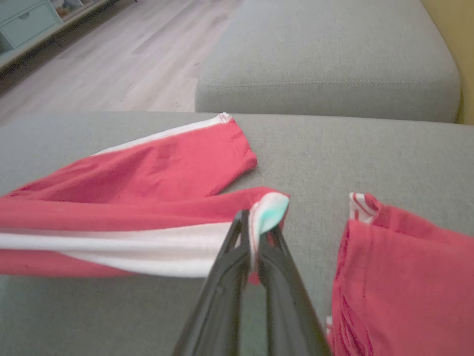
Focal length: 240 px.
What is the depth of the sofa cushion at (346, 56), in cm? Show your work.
Physical size ~ 51.1 cm
Edges: (212, 51), (454, 61)
Size in the image = sqrt((454 - 212)**2 + (61 - 51)**2) = 242 px
Depth = focal length * physical size / size in the image = 240 * 51.1 / 242 = 50.7 cm
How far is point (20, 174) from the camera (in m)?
0.367
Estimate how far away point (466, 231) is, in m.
0.218
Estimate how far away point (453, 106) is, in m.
0.455
